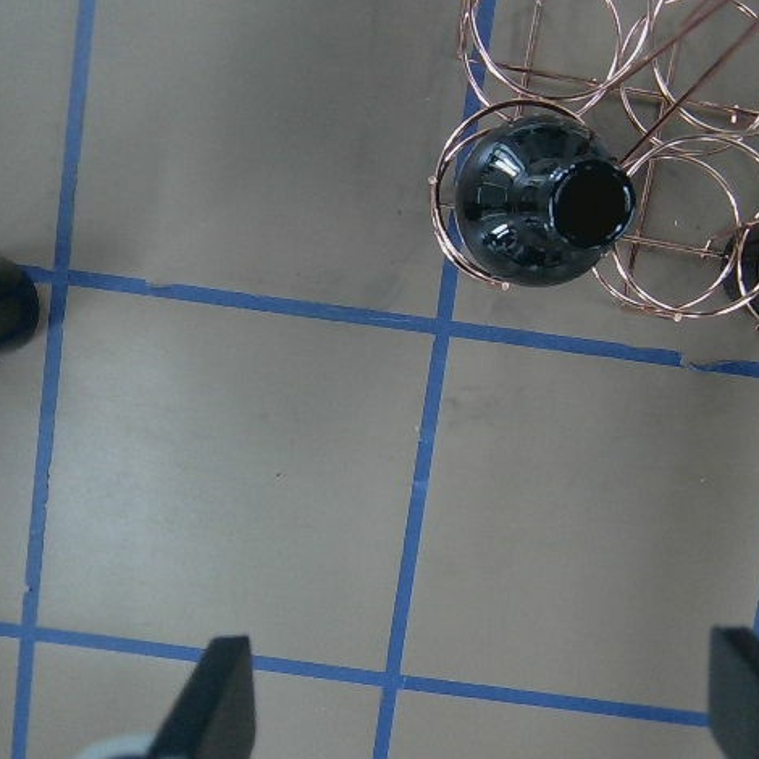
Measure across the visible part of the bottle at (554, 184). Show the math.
Real size ≈ 6.8 cm
Endpoints: (478, 261), (598, 141)
Apparent size = sqrt((598 - 478)^2 + (261 - 141)^2) = 170 px
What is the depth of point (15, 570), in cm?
49.6
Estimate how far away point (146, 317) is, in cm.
47.9
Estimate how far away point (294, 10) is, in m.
0.458
